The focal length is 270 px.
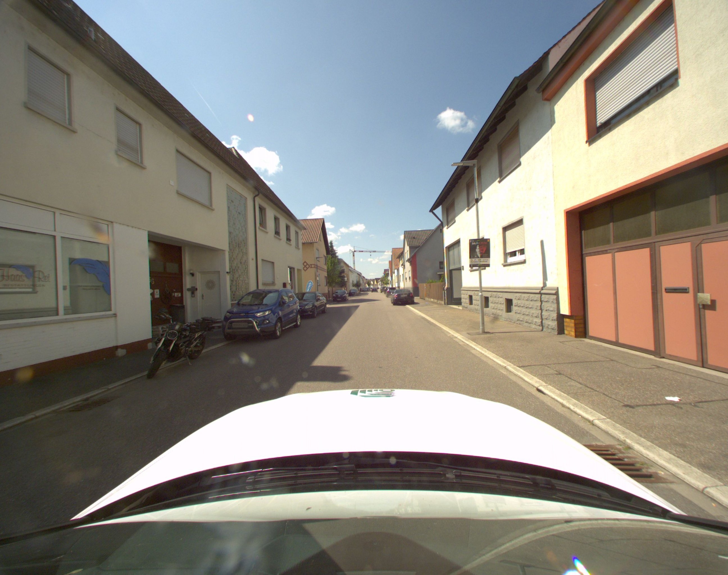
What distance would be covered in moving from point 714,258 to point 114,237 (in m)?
11.8

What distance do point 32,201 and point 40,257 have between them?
1576 mm

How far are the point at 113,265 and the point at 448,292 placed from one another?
17.0 meters

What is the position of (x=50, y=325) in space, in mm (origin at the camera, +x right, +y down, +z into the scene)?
(-6237, 760, 5333)

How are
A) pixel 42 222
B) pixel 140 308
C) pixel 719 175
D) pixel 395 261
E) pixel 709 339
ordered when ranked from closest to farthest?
pixel 719 175, pixel 709 339, pixel 42 222, pixel 140 308, pixel 395 261

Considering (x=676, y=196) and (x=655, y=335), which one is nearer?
(x=676, y=196)

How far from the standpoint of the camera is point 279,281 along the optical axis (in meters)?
18.3

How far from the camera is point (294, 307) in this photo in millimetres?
10933

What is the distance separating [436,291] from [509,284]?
1259 cm

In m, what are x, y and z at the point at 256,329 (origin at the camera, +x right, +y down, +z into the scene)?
(-3.46, 1.32, 8.33)

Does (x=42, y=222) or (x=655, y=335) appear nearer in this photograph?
(x=655, y=335)

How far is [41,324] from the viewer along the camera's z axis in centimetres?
525

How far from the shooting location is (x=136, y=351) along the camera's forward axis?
7.19 m

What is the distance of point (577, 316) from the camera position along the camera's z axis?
265 inches

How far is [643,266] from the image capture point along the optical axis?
16.8ft

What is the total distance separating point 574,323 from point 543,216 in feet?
9.78

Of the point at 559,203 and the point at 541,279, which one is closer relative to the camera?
the point at 559,203

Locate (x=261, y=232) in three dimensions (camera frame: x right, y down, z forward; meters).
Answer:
(-6.16, -3.03, 15.61)

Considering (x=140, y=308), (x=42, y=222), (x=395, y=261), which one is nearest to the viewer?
(x=42, y=222)

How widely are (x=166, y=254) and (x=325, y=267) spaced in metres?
26.6

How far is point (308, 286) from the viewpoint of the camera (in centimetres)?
2478

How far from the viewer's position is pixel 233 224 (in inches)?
496

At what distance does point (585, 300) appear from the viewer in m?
6.66
